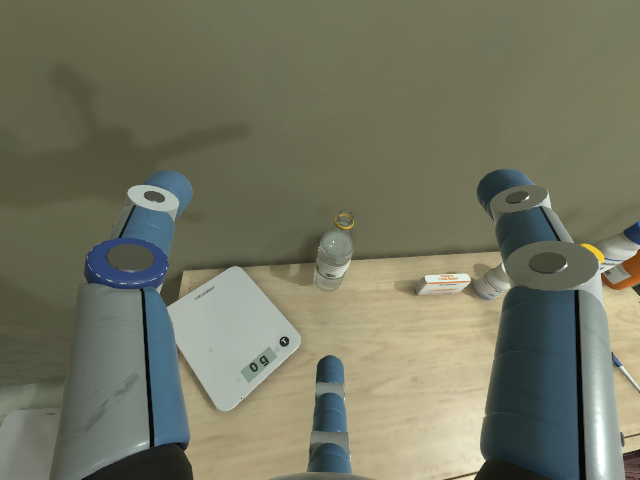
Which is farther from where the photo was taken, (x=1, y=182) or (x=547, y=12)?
(x=1, y=182)

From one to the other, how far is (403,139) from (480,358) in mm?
450

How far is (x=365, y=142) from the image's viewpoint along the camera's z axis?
366 mm

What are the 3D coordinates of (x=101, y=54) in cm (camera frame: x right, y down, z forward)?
(-20.9, -17.7, 24.7)

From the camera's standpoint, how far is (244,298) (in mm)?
510

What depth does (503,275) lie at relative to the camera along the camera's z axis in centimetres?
52.7

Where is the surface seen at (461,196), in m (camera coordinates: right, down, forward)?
(0.270, -0.083, 0.492)

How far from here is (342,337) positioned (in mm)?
504

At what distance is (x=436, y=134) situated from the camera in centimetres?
37.3

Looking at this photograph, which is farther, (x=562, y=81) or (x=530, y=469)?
(x=562, y=81)

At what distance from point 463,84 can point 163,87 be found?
1.147 ft

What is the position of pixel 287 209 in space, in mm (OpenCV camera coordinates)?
(-57, -53, 452)

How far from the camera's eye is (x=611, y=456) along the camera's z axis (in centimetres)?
3.9

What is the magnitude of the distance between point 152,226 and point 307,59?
0.272 m

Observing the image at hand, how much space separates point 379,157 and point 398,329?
34.4 centimetres

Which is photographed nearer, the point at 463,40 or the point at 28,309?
the point at 463,40

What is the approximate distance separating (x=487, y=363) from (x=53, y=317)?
997 mm

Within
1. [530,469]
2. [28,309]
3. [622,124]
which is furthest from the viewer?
[28,309]

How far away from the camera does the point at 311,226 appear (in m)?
0.499

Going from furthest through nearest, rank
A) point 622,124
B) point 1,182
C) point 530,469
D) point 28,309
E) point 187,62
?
point 28,309
point 622,124
point 1,182
point 187,62
point 530,469

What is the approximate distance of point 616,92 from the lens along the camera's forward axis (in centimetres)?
36.0

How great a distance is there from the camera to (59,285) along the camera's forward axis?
534 millimetres

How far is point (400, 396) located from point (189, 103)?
0.543m
